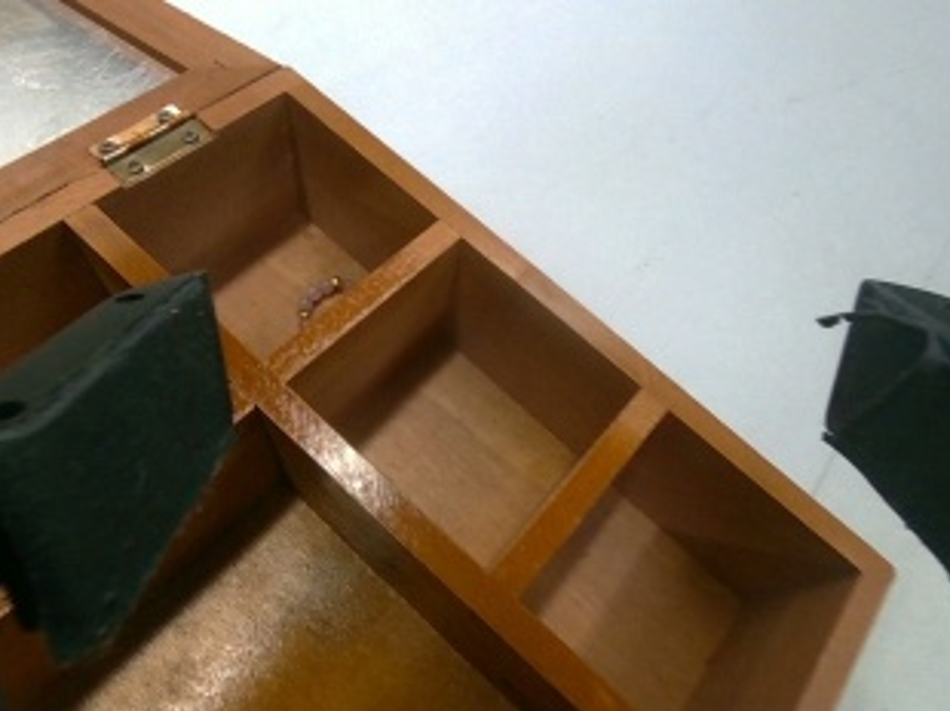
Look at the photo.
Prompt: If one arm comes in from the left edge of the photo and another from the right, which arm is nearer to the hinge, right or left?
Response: Left

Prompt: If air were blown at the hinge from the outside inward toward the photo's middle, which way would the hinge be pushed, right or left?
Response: Right

